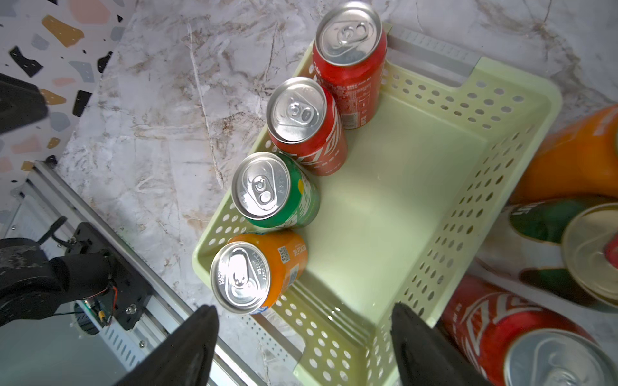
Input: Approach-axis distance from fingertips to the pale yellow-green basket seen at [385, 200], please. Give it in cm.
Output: 16.8 cm.
